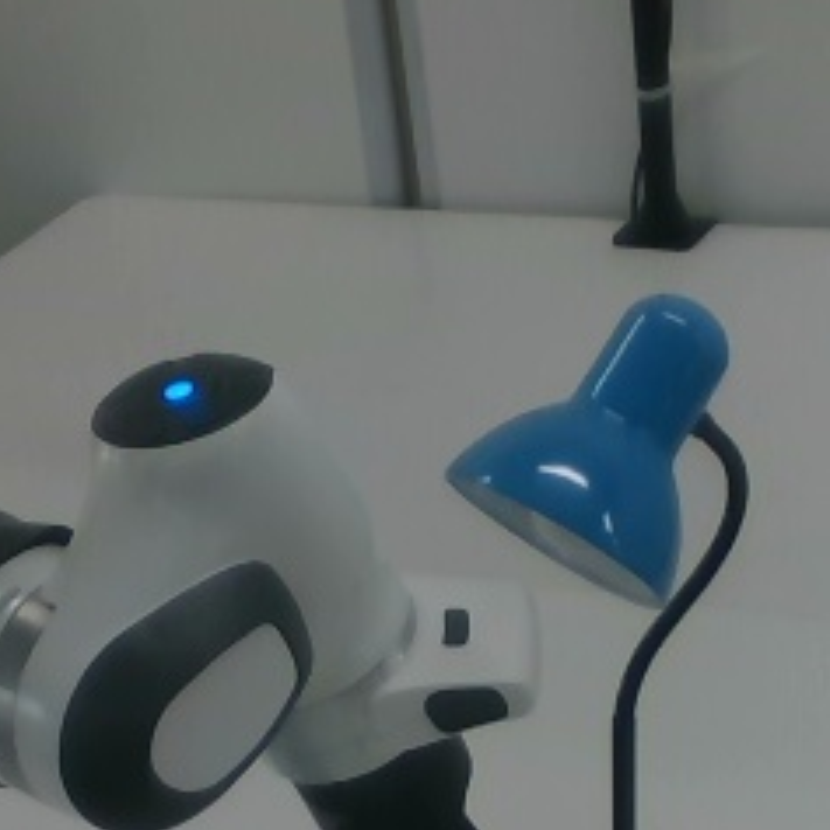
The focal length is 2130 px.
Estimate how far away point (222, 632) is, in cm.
75.7
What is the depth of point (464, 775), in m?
0.909
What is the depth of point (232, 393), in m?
0.768
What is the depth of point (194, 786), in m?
0.768
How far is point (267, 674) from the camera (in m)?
0.775
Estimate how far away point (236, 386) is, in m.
0.771
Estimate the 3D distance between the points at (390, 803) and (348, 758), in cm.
3.9
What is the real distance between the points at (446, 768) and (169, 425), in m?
0.213
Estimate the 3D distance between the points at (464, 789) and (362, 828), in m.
0.048
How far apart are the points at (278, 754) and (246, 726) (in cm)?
9.0
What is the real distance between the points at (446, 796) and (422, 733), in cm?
5.3
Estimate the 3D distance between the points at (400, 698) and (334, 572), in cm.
6.6
